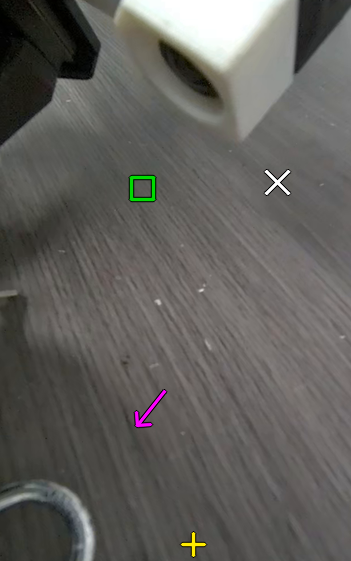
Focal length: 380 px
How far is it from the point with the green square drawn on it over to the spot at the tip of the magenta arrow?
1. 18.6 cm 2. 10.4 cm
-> 2
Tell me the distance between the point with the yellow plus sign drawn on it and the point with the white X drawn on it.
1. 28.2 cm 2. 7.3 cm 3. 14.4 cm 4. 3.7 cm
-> 3
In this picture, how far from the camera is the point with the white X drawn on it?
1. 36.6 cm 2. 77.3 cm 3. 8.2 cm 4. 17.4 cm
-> 4
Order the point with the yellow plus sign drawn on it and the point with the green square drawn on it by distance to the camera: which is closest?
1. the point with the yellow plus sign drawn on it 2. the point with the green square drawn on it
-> 1
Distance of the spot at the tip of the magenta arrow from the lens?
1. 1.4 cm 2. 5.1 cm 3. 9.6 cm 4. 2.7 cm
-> 3
